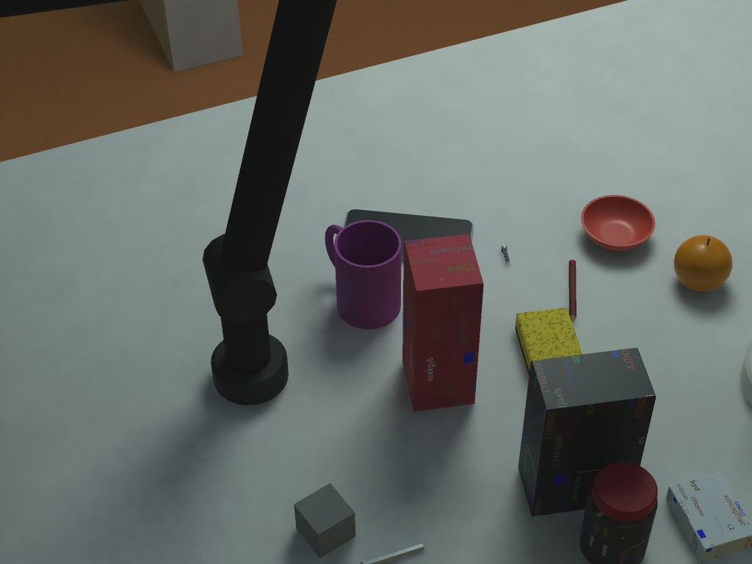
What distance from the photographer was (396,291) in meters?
1.493

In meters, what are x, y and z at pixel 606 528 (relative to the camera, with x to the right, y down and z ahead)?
(0.213, 0.227, 1.241)

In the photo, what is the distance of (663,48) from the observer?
6.103 feet

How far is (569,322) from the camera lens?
4.863 ft

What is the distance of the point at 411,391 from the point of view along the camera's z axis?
1426 mm

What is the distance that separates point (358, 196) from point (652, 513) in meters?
0.596

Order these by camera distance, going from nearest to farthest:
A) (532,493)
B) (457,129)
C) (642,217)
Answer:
(532,493)
(642,217)
(457,129)

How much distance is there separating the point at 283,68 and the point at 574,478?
0.485 metres

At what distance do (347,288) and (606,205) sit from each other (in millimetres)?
357

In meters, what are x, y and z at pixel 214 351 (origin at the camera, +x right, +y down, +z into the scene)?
(-0.174, 0.075, 1.449)

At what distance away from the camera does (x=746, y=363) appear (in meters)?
1.432

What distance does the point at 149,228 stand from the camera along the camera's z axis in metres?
1.625

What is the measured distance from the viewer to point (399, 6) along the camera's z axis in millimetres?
3206

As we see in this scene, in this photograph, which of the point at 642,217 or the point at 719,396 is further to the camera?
the point at 642,217

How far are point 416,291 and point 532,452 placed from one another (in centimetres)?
19.1

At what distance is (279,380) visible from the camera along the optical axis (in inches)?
56.34

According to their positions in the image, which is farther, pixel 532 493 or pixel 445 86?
pixel 445 86
